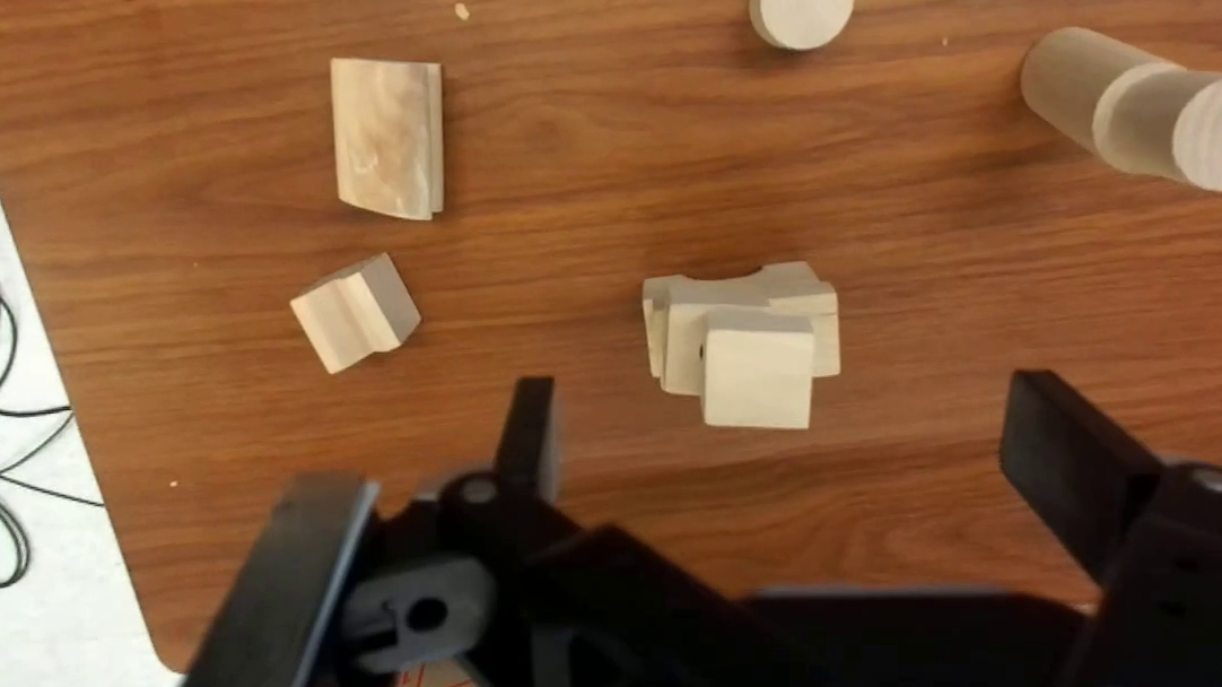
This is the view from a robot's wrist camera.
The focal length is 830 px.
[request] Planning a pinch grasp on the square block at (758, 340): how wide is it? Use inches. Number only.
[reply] 1.2
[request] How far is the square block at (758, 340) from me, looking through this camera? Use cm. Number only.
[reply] 23.1
